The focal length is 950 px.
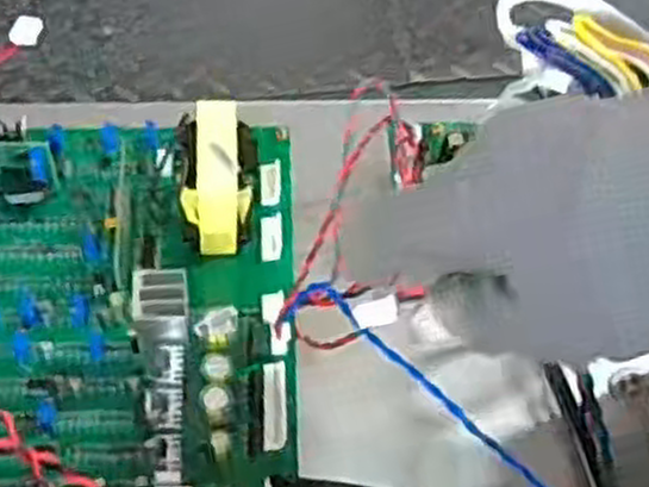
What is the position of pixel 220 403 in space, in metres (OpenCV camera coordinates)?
(-0.039, 0.060, 0.355)

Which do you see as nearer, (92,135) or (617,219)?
(617,219)

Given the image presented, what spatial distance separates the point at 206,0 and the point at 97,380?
776mm

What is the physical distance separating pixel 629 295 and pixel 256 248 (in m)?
0.19

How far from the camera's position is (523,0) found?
447mm

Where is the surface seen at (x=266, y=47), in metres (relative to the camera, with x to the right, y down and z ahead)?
(-0.066, -0.211, 1.055)

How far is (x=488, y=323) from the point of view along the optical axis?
289 mm

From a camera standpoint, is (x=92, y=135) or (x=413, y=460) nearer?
(x=413, y=460)

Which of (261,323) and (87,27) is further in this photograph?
(87,27)

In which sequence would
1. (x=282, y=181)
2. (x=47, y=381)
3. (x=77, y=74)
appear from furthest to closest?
(x=77, y=74) → (x=282, y=181) → (x=47, y=381)

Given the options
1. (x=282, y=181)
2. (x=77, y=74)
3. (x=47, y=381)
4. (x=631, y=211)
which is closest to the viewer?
(x=631, y=211)

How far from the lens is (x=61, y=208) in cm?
41.9

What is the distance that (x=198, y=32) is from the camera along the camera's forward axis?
105.6 cm

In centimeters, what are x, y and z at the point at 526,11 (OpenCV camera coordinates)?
(8.9, -10.2, 44.7)

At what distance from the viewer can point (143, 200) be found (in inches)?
16.75

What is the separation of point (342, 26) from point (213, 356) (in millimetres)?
782

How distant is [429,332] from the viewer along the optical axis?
0.32 metres

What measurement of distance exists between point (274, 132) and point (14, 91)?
2.128ft

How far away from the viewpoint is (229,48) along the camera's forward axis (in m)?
1.04

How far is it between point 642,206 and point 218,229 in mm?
183

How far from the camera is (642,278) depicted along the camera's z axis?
25.5 centimetres

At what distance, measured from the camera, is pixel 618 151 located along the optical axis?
25.5 cm
